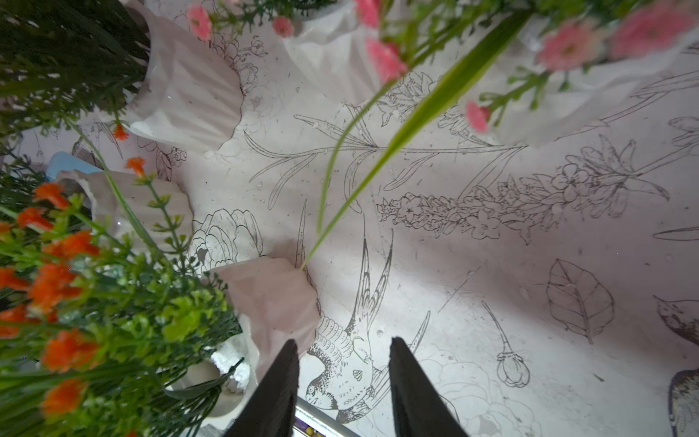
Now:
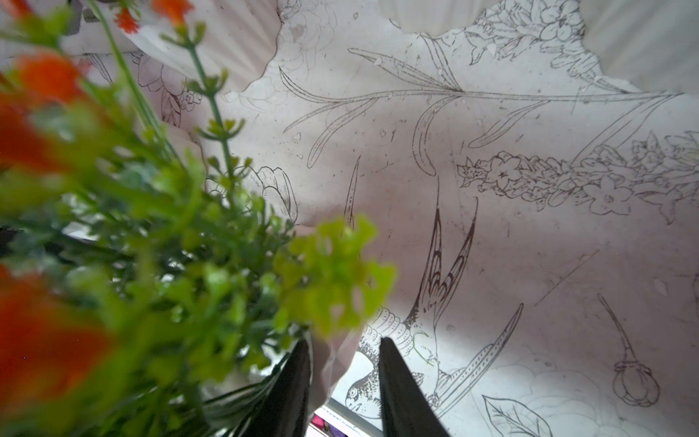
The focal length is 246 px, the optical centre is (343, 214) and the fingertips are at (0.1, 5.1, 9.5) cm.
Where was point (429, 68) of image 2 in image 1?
[352, 129]
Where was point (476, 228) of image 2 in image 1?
[393, 252]
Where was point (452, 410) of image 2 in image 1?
[385, 399]
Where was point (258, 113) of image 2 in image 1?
[230, 167]
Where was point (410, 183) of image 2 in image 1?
[344, 219]
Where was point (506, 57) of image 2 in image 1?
[406, 120]
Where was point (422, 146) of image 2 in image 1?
[351, 190]
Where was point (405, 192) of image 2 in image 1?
[340, 226]
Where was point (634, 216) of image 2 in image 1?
[503, 239]
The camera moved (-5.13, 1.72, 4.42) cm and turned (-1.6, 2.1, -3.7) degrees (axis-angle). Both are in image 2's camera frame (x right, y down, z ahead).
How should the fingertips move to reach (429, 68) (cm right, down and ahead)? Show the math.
Match in image 1: (352, 129)
Lens distortion: small
With the camera's turn undone = (352, 129) rotated by (1.6, -2.1, 3.7) degrees = (349, 122)
Parallax in x = 349 − 429 = -80 px
Pixels from centre = 349 − 343 = 6 px
Depth = (focal length × move right − pixels from centre × move ahead) / parallax = (246 × (-5.13) − 6 × 4.42) / (-80) = (-1261.98 − 26.52) / (-80) = -1288.5 / (-80) = 16.1 cm
Right of the camera ≈ 5.6 cm
Down from the camera ≈ -8.9 cm
From the fingertips = (right, down, depth) − fingertips = (5.6, -8.9, 16.1) − (0.1, 5.1, 9.5) = (5.5, -14.0, 6.6) cm
Is that point where the fingertips would close? no
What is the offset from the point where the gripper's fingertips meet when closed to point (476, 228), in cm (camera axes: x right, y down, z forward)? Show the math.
Match in image 1: (393, 252)
Lens distortion: small
With the camera's turn undone = (393, 252) rotated by (1.6, -2.1, 3.7) degrees = (381, 248)
Parallax in x = 381 − 476 = -95 px
Pixels from centre = 381 − 343 = 38 px
Depth = (focal length × move right − pixels from centre × move ahead) / parallax = (246 × (-5.13) − 38 × 4.42) / (-95) = (-1261.98 − 167.96) / (-95) = -1429.94 / (-95) = 15.1 cm
Right of the camera = (x − centre x) × depth / focal length = (476 − 343) × 15.1 / 246 = 8.2 cm
Down from the camera = (y − centre y) × depth / focal length = (228 − 214) × 15.1 / 246 = 0.9 cm
From the fingertips = (right, down, depth) − fingertips = (8.2, 0.9, 15.1) − (0.1, 5.1, 9.5) = (8.1, -4.2, 5.6) cm
Is that point where the fingertips would close? no
